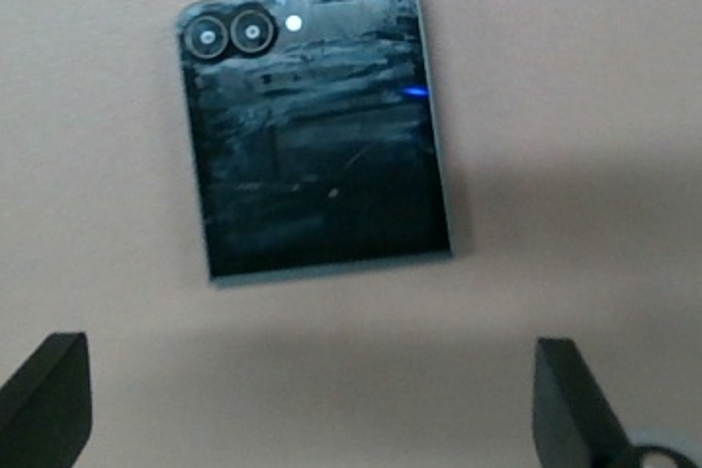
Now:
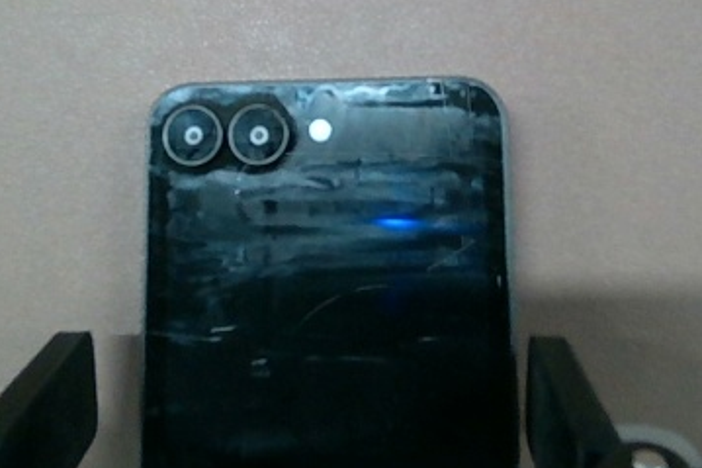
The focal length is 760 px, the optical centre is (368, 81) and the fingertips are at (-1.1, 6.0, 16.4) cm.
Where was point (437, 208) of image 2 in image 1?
[378, 66]
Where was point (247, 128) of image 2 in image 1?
[244, 27]
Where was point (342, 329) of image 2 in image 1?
[324, 154]
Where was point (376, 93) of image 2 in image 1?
out of view
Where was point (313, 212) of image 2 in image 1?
[296, 79]
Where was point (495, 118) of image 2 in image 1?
[412, 0]
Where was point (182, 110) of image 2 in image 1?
[197, 21]
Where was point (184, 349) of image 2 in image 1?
[223, 180]
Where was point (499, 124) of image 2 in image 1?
[415, 4]
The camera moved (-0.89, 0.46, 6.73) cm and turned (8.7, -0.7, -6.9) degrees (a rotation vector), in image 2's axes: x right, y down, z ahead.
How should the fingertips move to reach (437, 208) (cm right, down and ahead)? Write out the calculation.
In image 1: (378, 66)
Lens distortion: small
Without the rotation = (378, 66) rotated by (-8.7, 0.7, 6.9) degrees = (382, 184)
Disparity in x = 382 - 437 = -55 px
Pixels from centre = 382 - 368 = 14 px
Depth = (focal length * move right - pixels from centre * move ahead) / disparity = (760 * (-0.89) - 14 * 6.73) / (-55) = (-676.4 - 94.22) / (-55) = -770.62 / (-55) = 14.0 cm
Right of the camera = (x - centre x) * depth / focal length = (437 - 368) * 14.0 / 760 = 1.3 cm
Down from the camera = (y - centre y) * depth / focal length = (208 - 81) * 14.0 / 760 = 2.3 cm
From the fingertips = (right, down, depth) - fingertips = (1.3, 2.3, 14.0) - (-1.1, 6.0, 16.4) = (2.4, -3.7, -2.4) cm
If I closed now, would that point be between the fingertips? no
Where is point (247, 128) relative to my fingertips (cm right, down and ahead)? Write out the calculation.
In image 1: (244, 27)
Lens distortion: small
Without the rotation = (244, 27) rotated by (-8.7, 0.7, 6.9) degrees = (254, 128)
Disparity in x = 254 - 247 = 7 px, too small to triangulate
Estimated depth ≈ 15.2 cm
Right of the camera = (x - centre x) * depth / focal length = (247 - 368) * 15.2 / 760 = -2.4 cm
Down from the camera = (y - centre y) * depth / focal length = (128 - 81) * 15.2 / 760 = 0.9 cm
From the fingertips = (right, down, depth) - fingertips = (-2.4, 0.9, 15.2) - (-1.1, 6.0, 16.4) = (-1.3, -5.1, -1.2) cm
If I closed now, would that point be between the fingertips? no
